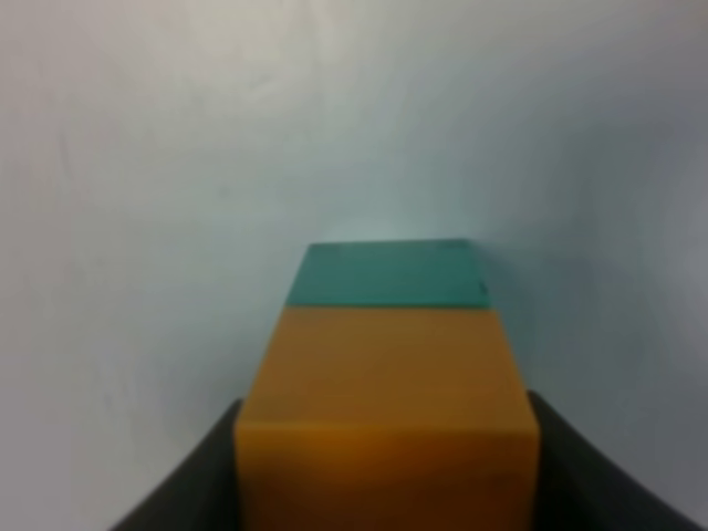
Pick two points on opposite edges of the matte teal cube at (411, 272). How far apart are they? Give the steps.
Actual size ≈ 4.0 cm
Edge pixels: (298, 271), (482, 274)
Size in the image = √((482 − 298)² + (274 − 271)²) = 184 px
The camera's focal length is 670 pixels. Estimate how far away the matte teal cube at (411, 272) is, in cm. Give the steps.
Depth = focal length × actual size / size in the image = 670 × 4.0 / 184 = 14.6 cm
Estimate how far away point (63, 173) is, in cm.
15.7
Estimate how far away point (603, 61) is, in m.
0.15
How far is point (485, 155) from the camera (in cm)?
15.5
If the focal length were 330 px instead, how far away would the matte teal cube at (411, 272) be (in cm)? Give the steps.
Depth = focal length × actual size / size in the image = 330 × 4.0 / 184 = 7.2 cm
